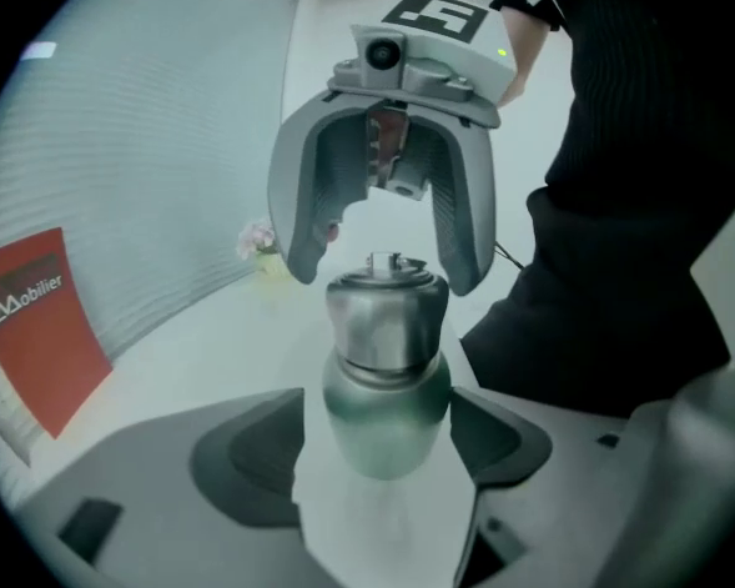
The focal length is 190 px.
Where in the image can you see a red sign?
(35,331)

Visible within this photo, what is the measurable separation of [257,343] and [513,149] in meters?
1.365

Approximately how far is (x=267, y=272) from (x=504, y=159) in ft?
4.065

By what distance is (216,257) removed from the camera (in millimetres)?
524

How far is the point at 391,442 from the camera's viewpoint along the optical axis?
80mm

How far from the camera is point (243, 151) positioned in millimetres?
512

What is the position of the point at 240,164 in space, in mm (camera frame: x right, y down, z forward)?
(-444, -448, 514)

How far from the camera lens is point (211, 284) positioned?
1.720 feet

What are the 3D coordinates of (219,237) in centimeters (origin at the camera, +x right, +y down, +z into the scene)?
(-47.7, -18.1, 51.1)

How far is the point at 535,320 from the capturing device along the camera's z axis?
5.83 inches

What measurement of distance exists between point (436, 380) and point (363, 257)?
0.883 meters

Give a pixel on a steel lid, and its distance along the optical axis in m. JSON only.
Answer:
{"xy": [384, 312], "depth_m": 0.065}

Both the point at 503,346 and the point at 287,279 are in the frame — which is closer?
the point at 503,346

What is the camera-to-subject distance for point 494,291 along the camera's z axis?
0.932 metres

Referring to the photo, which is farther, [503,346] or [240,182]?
[240,182]

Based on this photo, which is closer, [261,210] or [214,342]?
[214,342]

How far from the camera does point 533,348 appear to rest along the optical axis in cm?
14.4

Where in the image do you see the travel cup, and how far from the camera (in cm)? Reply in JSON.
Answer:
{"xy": [387, 411], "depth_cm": 5.7}

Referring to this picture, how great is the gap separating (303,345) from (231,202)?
0.573 meters

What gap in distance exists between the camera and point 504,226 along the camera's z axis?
86.6 cm
